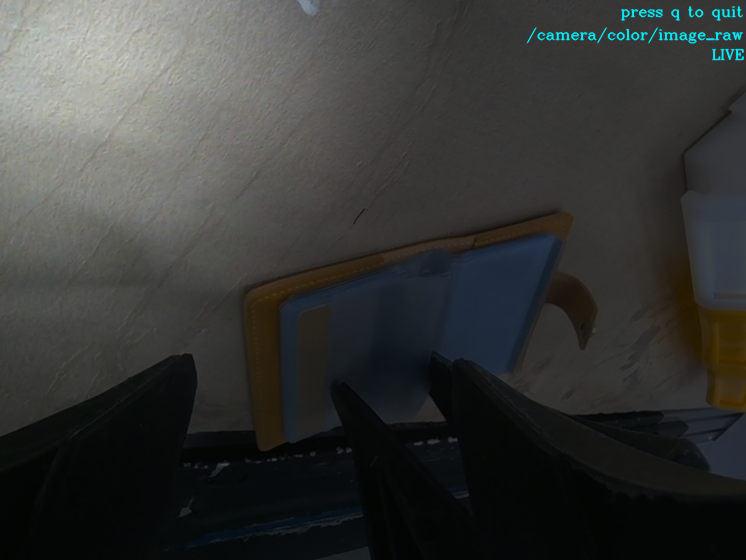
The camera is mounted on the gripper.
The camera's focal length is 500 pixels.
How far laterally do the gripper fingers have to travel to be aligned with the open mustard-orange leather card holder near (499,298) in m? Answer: Right: 0.081 metres
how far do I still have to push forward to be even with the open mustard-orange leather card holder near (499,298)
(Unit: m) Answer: Around 0.076 metres
